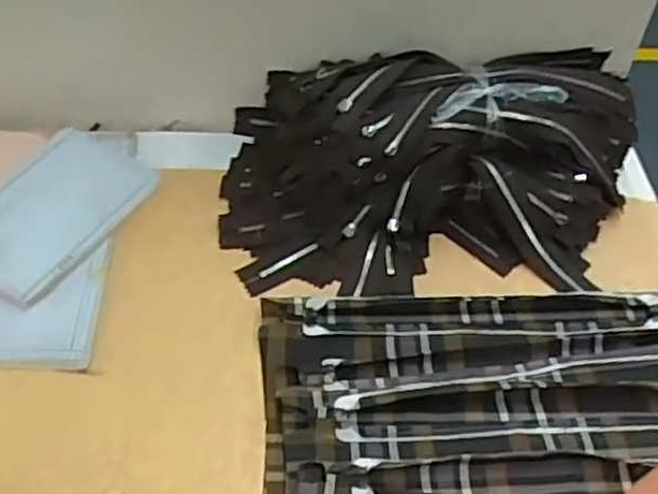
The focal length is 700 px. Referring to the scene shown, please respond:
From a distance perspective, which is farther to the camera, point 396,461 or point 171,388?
point 171,388

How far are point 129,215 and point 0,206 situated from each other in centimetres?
10.8

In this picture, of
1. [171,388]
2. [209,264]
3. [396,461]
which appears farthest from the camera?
[209,264]

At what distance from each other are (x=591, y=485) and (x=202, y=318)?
0.313m

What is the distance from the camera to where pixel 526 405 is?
522 mm

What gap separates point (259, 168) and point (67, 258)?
0.649 feet

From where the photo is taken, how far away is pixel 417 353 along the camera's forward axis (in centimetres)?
55.9

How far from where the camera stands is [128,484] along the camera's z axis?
0.476m

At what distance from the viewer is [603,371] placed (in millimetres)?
546

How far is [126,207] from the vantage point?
627mm

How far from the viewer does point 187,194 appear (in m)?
0.649

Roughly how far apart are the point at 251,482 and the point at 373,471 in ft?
0.275

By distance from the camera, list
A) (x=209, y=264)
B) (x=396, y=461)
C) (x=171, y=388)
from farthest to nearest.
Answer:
1. (x=209, y=264)
2. (x=171, y=388)
3. (x=396, y=461)

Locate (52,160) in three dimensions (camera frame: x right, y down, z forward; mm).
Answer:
(-253, -79, 638)

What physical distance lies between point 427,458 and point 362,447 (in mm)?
46

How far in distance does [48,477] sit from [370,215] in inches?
12.69

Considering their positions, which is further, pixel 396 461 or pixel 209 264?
pixel 209 264

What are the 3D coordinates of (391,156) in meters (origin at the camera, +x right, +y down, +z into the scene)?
(0.052, -0.077, 0.596)

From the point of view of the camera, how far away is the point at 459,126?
600 mm

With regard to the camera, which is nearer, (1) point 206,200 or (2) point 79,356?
(2) point 79,356

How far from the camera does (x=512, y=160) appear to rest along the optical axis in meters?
0.614

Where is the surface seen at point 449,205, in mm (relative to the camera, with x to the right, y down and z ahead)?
(108, -37, 633)

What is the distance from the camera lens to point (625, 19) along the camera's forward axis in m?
0.657
